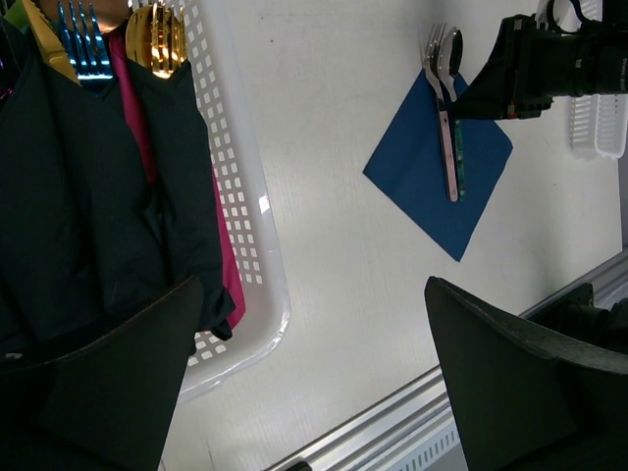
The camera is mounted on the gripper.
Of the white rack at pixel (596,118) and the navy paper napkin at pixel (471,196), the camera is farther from the white rack.
